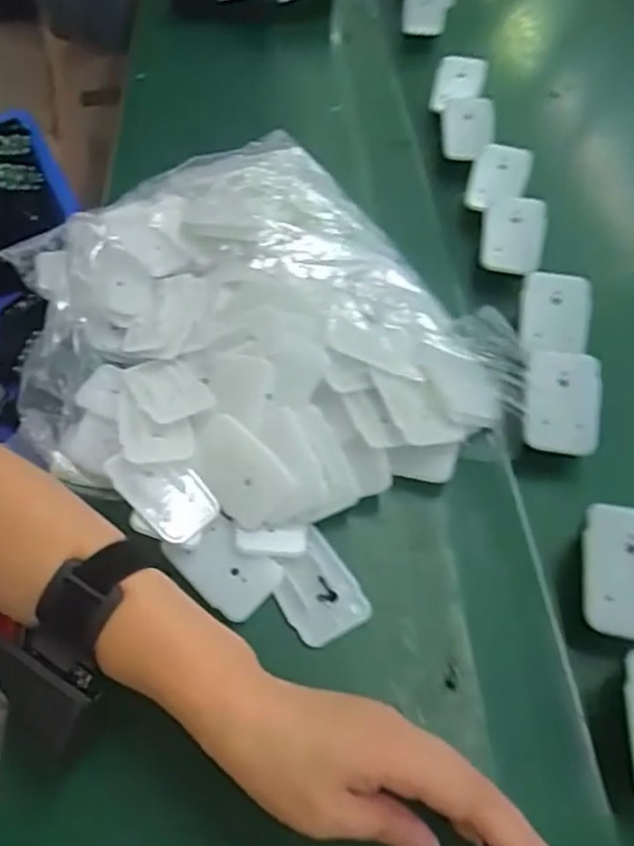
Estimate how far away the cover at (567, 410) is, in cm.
40.4
